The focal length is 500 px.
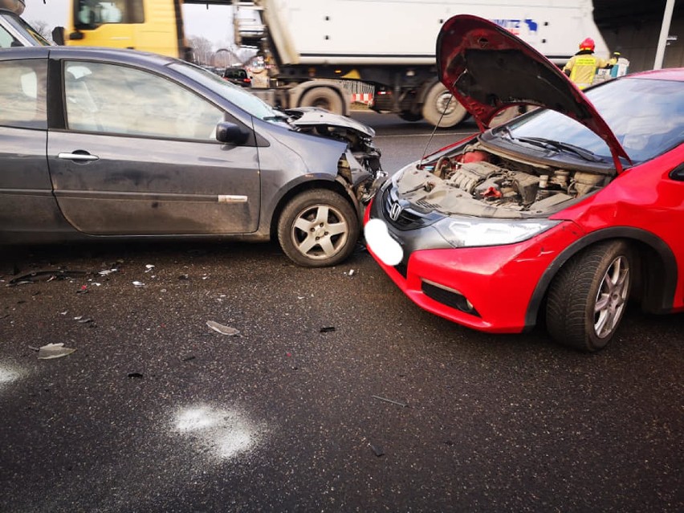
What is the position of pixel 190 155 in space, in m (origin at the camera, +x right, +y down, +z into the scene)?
(-1.09, -0.73, 3.61)

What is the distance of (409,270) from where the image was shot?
116 inches

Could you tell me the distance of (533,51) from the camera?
8.61ft

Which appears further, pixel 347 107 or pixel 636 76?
pixel 347 107

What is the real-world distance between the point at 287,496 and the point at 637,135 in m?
2.83

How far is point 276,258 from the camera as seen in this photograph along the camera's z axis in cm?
417

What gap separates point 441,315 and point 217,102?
7.35 feet

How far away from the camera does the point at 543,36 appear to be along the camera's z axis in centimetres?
1142

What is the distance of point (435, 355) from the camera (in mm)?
2830

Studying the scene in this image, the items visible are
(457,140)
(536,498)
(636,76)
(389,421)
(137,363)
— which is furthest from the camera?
(457,140)

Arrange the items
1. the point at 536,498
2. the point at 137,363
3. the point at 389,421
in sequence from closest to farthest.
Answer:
the point at 536,498
the point at 389,421
the point at 137,363

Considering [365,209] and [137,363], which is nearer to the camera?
[137,363]

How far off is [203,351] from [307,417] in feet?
2.75

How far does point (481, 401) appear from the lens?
2473mm

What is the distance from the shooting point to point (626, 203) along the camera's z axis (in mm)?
2633

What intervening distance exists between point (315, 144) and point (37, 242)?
7.15 ft

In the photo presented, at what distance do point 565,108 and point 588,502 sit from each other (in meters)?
2.03

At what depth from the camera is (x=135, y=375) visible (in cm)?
265

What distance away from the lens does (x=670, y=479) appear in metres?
2.02

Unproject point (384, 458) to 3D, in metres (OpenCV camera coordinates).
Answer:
(0.18, 0.86, 2.12)

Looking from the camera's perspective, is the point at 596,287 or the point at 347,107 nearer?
the point at 596,287

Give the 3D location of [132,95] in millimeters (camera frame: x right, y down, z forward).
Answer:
(-1505, -1161, 3609)

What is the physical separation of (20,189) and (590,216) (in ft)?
12.0
